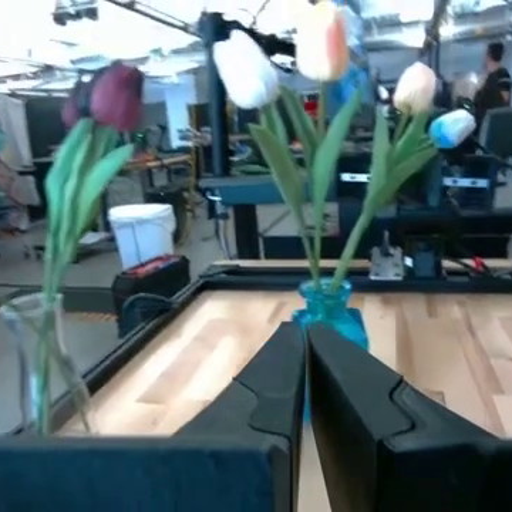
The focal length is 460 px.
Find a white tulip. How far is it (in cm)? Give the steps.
Pixel: (248, 71)
Opposite edges: (229, 37), (263, 104)
Size in the image = √((263 − 229)² + (104 − 37)²) = 75 px
True size ≈ 4.7 cm
Depth = focal length × true size / size in the image = 460 × 4.7 / 75 = 28.8 cm
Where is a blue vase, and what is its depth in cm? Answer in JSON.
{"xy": [326, 310], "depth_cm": 38.5}
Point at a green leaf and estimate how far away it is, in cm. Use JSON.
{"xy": [302, 121], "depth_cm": 32.0}
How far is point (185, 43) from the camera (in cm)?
476.6
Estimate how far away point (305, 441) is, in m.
0.392
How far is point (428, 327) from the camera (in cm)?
58.6
